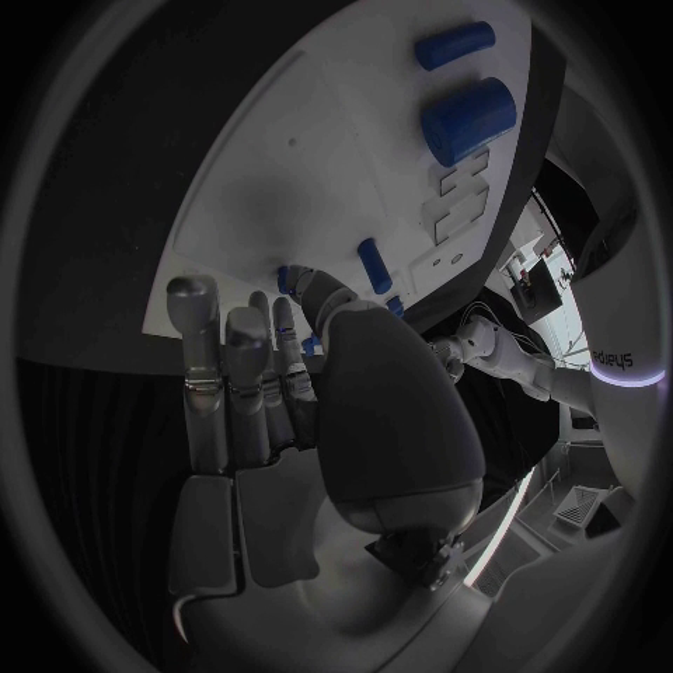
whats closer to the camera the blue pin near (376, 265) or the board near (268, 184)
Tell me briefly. Going with the board.
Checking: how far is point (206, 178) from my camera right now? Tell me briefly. Maybe 63 mm.
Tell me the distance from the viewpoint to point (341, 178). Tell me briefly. Somewhere near 94 mm.
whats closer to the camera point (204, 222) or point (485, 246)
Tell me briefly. point (204, 222)
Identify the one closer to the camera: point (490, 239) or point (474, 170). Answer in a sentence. The closer one is point (474, 170).
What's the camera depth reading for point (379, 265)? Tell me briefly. 139 mm from the camera.
